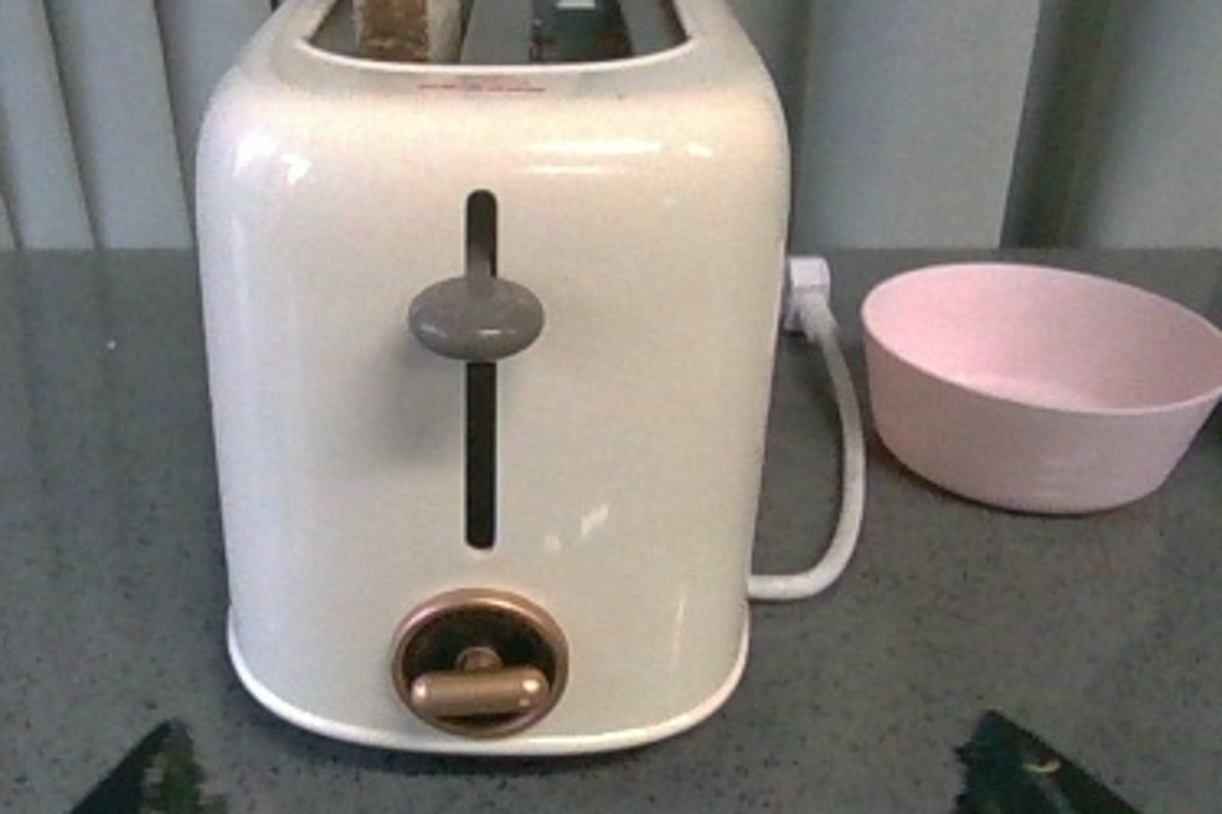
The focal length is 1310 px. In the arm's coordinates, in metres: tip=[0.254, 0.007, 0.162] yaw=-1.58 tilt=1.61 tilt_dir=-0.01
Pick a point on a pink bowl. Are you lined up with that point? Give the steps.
Pink bowl: at (1086, 367)
Spot straight below the gripper: below the picture
Error right in the picture ≈ 0.232 m
Error up in the picture ≈ 0.357 m
Picture right, in the arm's axes = (cos(yaw), sin(yaw)) = (cos(-1.58), sin(-1.58)) = (-0.009, -1.000)
Picture up, in the arm's axes = (-sin(yaw), cos(yaw)) = (1.000, -0.009)
Move = error right · picture right + error up · picture up = 0.232 · (-0.009, -1.000) + 0.357 · (1.000, -0.009) = (0.355, -0.235) m
Goal = tip + move = (0.254, 0.007) + (0.355, -0.235) = (0.609, -0.228) m
Length of the move = √(0.355² + (-0.235)²) = 0.426 m
Lined up (within 0.02 m)? 0.426 ≥ 0.02, so no
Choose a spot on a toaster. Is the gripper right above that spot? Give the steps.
Toaster: at (491, 269)
Spot straight below the gripper: below the picture
Error right in the picture ≈ 0.002 m
Error up in the picture ≈ 0.154 m
Picture right, in the arm's axes = (cos(yaw), sin(yaw)) = (cos(-1.58), sin(-1.58)) = (-0.009, -1.000)
Picture up, in the arm's axes = (-sin(yaw), cos(yaw)) = (1.000, -0.009)
Move = error right · picture right + error up · picture up = 0.002 · (-0.009, -1.000) + 0.154 · (1.000, -0.009) = (0.154, -0.003) m
Goal = tip + move = (0.254, 0.007) + (0.154, -0.003) = (0.408, 0.004) m
Length of the move = √(0.154² + (-0.003)²) = 0.154 m
Lined up (within 0.02 m)? 0.154 ≥ 0.02, so no
